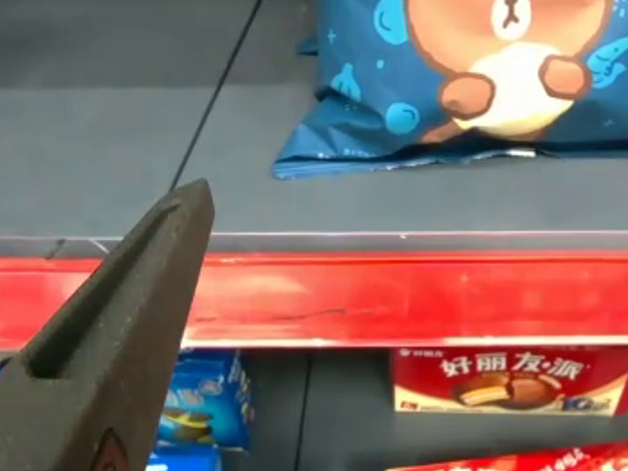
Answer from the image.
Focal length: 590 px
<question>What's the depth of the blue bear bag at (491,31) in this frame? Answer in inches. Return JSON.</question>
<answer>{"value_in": 9.0}</answer>
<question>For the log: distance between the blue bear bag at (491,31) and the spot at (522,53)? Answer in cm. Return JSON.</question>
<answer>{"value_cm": 1.6}</answer>
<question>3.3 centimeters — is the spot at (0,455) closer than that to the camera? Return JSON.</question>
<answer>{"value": false}</answer>
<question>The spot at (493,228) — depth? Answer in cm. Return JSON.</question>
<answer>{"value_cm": 23.1}</answer>
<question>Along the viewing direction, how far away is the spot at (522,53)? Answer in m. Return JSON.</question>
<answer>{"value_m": 0.229}</answer>
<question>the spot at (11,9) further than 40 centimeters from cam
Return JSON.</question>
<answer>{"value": true}</answer>
